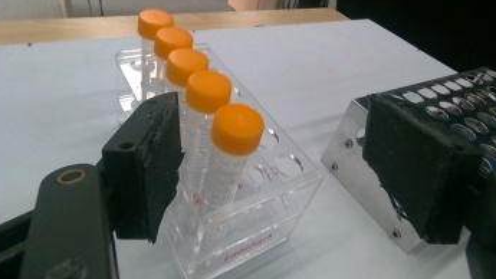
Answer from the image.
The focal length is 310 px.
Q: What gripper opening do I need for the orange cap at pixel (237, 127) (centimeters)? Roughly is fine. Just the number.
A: 2
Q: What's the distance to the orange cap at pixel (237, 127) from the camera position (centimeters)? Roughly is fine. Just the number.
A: 12
